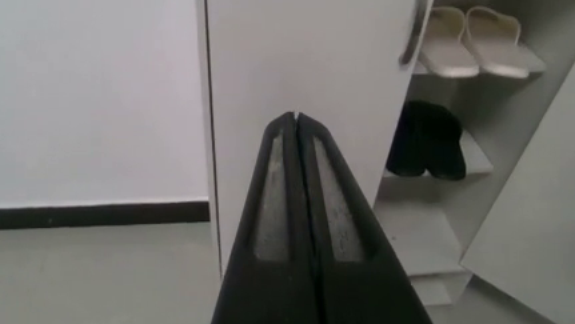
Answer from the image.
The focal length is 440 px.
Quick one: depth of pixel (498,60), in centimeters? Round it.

60 centimeters

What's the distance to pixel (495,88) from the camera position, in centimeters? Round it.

74 centimeters

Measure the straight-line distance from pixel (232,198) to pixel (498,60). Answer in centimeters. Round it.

40 centimeters

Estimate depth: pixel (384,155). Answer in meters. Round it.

0.60 meters

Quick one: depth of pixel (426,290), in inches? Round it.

37 inches

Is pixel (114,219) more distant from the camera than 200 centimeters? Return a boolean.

false

